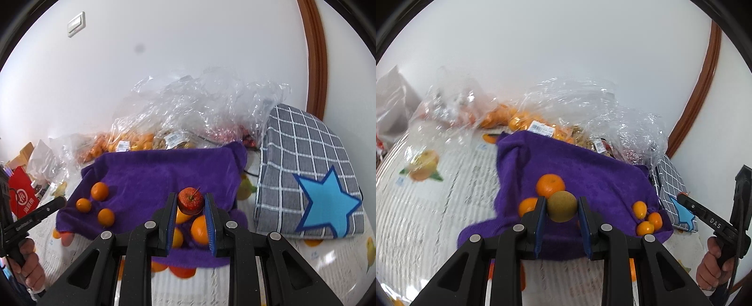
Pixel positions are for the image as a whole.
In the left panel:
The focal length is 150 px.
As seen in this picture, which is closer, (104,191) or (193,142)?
(104,191)

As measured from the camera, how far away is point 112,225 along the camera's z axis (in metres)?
0.206

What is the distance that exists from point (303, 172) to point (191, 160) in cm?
23.0

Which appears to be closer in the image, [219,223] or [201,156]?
[219,223]

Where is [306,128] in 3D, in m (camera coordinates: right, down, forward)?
(0.273, -0.074, 0.254)

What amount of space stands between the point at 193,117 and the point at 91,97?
0.396 meters

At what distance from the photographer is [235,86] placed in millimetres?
245

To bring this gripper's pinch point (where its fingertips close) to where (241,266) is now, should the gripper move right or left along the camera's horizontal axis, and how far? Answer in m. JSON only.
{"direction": "right", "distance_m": 0.020}

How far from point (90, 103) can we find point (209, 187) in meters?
0.515

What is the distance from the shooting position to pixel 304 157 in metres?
0.226

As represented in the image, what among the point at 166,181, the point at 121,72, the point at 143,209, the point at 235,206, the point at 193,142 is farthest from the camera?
the point at 121,72

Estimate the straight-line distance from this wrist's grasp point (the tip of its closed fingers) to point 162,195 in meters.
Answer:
0.139

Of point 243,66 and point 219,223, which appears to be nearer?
point 219,223

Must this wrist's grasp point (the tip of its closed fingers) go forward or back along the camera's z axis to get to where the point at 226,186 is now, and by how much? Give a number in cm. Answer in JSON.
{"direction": "forward", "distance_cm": 10.6}

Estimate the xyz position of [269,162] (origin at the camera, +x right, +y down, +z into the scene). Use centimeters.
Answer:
(13.7, 0.4, 22.7)

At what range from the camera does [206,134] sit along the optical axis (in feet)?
1.105

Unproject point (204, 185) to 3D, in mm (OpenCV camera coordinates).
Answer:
(25, 46, 262)

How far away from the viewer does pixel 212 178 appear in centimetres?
27.0

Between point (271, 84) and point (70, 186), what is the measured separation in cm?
61.2

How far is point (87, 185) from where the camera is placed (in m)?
0.277

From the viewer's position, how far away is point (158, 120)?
39.3cm

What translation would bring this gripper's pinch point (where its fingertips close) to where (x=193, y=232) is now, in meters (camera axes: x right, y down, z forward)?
(0.003, 0.056, 0.041)

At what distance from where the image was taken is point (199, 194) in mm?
120

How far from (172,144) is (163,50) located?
28.5cm

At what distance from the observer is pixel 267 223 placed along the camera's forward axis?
163 millimetres

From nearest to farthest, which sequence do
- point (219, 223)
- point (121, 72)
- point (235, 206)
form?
point (219, 223)
point (235, 206)
point (121, 72)

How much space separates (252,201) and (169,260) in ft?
0.532
